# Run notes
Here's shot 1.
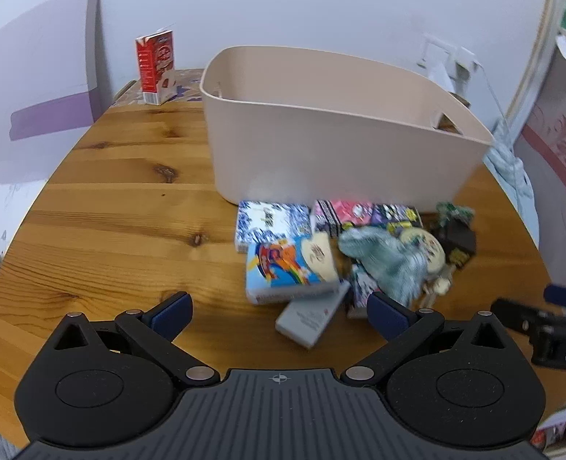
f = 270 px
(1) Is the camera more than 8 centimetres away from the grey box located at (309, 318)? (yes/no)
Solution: Yes
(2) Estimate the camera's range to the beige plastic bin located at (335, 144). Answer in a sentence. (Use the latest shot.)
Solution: The z-distance from the camera to the beige plastic bin located at (335, 144) is 19.4 centimetres.
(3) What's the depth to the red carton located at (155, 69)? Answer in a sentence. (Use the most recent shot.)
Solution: The depth of the red carton located at (155, 69) is 35.6 centimetres.
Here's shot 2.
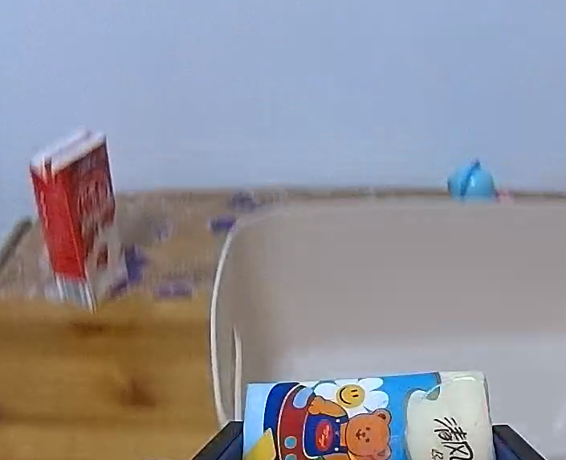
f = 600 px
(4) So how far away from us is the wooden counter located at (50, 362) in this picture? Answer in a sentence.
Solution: Relative to the camera, the wooden counter located at (50, 362) sits at a depth of 42.5 centimetres.
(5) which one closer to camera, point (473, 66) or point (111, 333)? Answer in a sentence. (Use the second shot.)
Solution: Between point (111, 333) and point (473, 66), the nearer to the camera turns out to be point (111, 333).
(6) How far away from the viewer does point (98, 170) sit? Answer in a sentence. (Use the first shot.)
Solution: The z-distance from the camera to point (98, 170) is 28.8 centimetres.
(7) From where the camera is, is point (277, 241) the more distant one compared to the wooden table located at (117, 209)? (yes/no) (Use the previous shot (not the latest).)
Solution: No
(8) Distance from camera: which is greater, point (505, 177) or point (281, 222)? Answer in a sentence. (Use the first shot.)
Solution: Of the two, point (505, 177) and point (281, 222), the farther is point (505, 177).
